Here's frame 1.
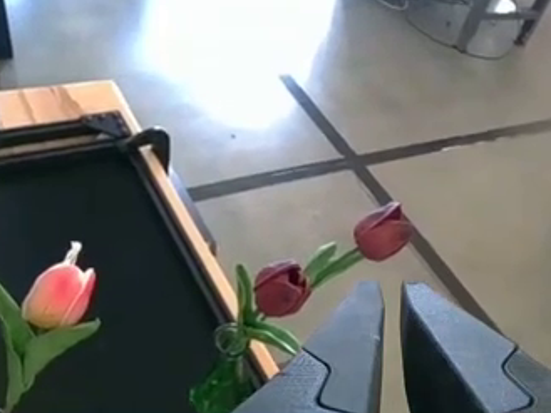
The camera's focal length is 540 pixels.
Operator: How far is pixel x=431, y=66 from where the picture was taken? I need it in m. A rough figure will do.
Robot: 3.0 m.
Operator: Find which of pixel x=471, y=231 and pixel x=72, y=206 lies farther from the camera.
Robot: Pixel x=471, y=231.
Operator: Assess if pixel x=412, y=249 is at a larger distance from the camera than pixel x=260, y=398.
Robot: Yes.
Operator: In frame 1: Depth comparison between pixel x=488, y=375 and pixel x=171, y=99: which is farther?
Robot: Pixel x=171, y=99.
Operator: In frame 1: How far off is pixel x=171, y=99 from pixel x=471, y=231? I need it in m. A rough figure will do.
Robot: 1.4 m.
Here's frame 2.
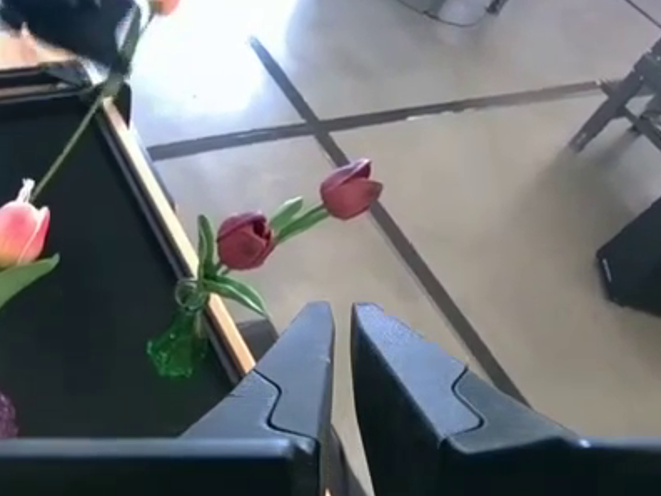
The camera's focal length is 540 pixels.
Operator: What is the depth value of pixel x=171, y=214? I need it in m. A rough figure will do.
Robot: 0.7 m.
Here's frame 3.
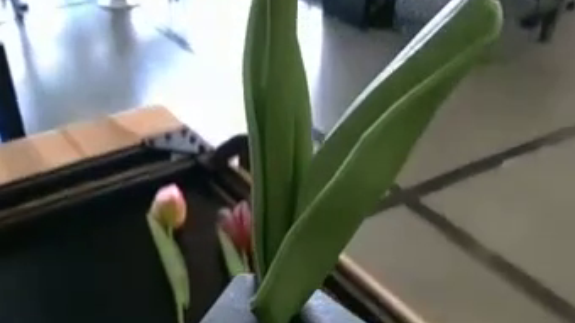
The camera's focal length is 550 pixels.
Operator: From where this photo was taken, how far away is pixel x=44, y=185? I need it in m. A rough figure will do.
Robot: 0.5 m.
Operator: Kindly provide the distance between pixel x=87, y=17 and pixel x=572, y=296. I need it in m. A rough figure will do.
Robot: 3.0 m.
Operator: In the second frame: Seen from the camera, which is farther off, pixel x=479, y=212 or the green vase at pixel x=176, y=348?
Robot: Pixel x=479, y=212.
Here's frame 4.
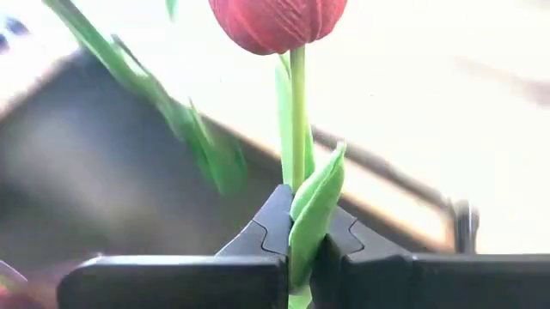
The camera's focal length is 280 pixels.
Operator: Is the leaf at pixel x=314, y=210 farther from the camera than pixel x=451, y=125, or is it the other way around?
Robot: Pixel x=451, y=125.
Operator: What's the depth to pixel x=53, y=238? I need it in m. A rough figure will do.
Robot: 0.4 m.
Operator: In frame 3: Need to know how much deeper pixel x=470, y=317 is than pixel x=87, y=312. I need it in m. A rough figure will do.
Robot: 1.1 m.
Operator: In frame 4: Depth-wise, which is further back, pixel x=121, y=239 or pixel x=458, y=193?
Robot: Pixel x=121, y=239.
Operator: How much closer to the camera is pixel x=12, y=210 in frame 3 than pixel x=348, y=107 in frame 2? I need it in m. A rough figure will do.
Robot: 1.9 m.
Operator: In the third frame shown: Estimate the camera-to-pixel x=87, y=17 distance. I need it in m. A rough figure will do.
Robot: 3.5 m.
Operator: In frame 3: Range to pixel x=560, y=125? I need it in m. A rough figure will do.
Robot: 2.5 m.
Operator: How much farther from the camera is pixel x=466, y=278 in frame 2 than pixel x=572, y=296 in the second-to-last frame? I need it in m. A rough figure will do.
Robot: 0.4 m.
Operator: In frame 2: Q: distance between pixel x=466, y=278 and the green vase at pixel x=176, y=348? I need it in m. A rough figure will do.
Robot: 1.6 m.
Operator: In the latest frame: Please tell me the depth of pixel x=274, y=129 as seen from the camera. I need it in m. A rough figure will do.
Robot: 0.4 m.
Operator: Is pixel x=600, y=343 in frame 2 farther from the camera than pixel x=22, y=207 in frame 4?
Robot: Yes.
